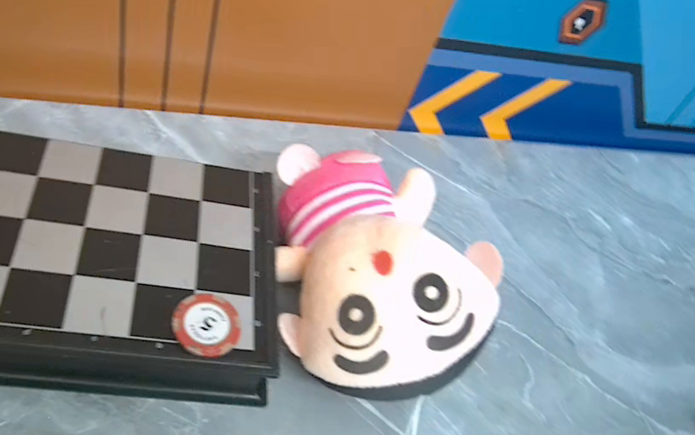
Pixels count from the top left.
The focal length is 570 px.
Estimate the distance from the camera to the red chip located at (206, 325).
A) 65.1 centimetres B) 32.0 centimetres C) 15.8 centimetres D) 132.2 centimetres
B
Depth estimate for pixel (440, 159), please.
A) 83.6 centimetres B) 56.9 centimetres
B
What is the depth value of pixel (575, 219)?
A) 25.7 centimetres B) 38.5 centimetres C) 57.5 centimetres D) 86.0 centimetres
C
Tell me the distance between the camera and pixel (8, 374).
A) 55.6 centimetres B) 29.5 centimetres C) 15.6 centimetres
B
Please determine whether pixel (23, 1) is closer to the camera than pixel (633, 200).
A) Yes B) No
A
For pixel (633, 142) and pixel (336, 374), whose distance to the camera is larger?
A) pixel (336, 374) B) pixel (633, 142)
B
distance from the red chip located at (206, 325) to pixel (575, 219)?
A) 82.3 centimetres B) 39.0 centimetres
B
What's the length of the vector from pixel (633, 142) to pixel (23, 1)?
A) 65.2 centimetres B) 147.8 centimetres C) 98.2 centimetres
A
